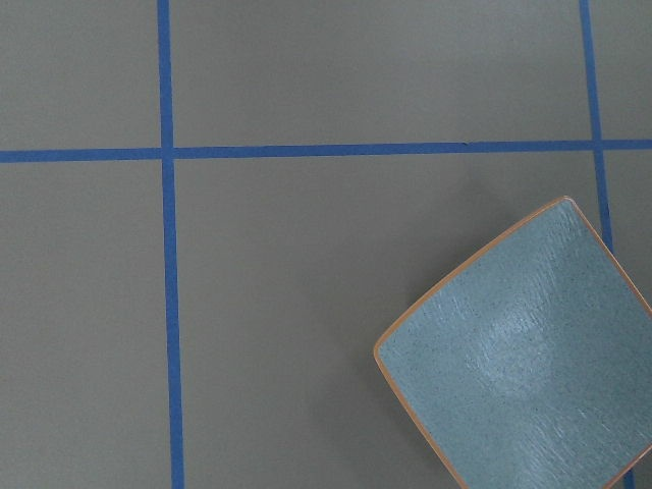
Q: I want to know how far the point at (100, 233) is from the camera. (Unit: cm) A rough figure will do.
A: 40
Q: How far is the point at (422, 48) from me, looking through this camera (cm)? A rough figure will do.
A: 44
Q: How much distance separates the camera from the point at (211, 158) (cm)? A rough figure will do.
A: 41
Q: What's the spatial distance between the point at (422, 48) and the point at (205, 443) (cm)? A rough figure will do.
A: 40
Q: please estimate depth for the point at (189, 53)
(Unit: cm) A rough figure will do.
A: 42
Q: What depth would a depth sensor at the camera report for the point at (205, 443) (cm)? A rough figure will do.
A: 40
